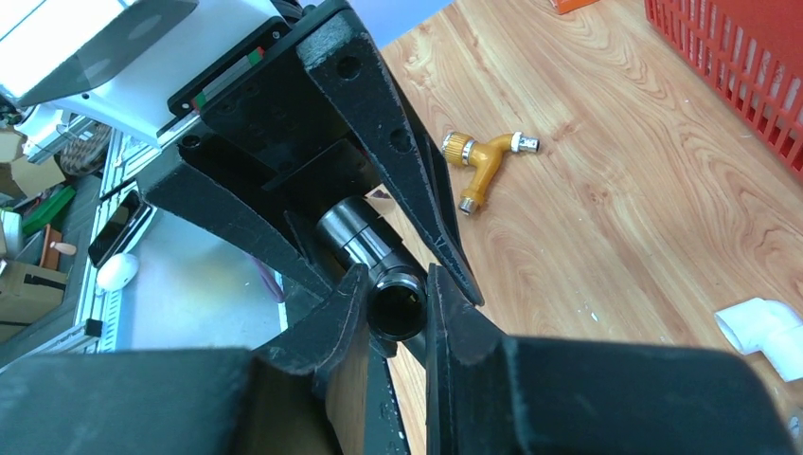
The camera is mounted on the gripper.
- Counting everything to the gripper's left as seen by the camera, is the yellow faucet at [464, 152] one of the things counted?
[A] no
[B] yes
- [A]
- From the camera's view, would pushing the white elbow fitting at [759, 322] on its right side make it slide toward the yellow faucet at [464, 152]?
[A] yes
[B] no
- [A]
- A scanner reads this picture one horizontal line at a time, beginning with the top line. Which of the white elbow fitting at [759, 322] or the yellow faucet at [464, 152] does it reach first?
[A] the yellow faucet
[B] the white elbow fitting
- [A]
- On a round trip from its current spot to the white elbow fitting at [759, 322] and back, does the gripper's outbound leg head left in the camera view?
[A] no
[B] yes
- [A]
